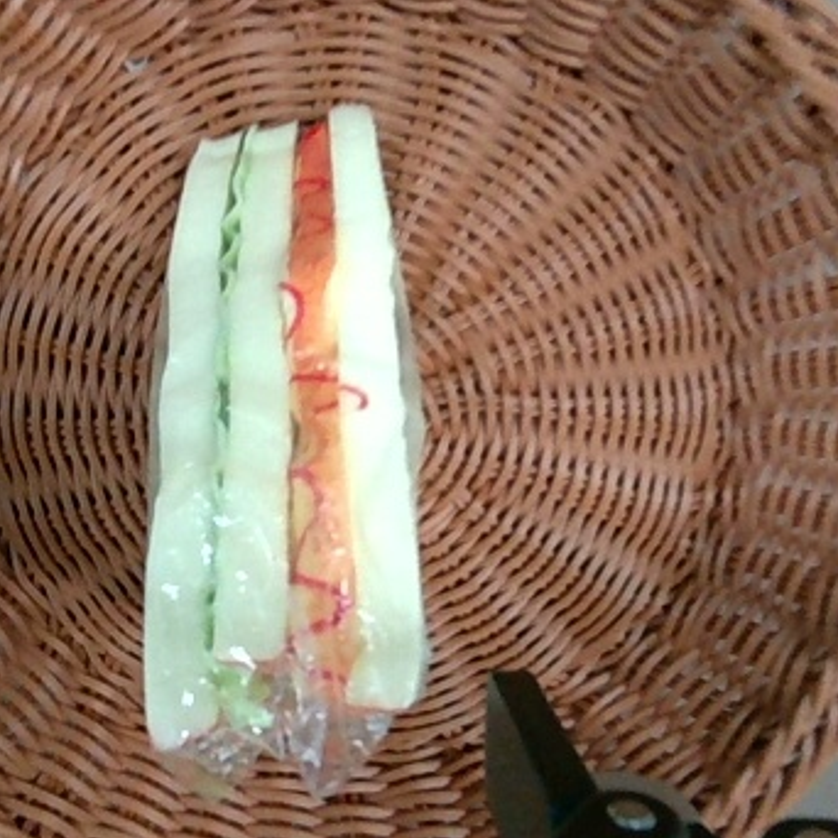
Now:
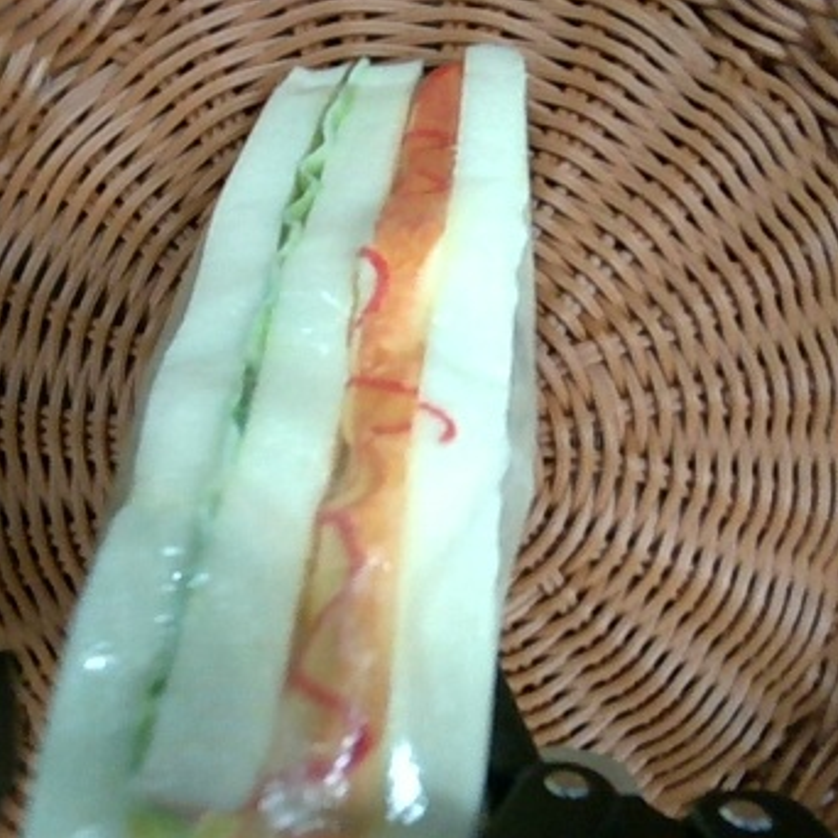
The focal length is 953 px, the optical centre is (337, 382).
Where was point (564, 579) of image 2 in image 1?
[472, 495]
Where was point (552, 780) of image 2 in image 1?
on the gripper
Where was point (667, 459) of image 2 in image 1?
[535, 393]
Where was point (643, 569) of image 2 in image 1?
[531, 479]
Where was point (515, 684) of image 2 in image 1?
[449, 580]
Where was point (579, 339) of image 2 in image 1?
[451, 312]
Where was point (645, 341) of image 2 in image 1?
[502, 306]
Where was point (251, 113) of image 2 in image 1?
[177, 178]
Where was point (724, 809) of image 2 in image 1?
on the gripper
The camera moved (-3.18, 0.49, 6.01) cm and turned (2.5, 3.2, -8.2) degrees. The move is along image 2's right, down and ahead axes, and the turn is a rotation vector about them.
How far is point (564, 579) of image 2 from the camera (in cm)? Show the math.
Same point in image 1: (472, 495)
Lens distortion: small
Without the rotation = (472, 495) rotated by (-2.5, -3.2, 8.2) degrees = (399, 551)
Disparity in x = 399 - 564 = -165 px
Pixels from centre = 399 - 337 = 62 px
Depth = (focal length * move right - pixels from centre * move ahead) / disparity = (953 * (-3.18) - 62 * 6.01) / (-165) = (-3030.54 - 372.62) / (-165) = -3403.16 / (-165) = 20.6 cm
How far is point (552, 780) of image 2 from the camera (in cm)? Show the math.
Same point in image 1: it moves with the camera, so can't triangulate
Depth by eye ≈ 11.5 cm
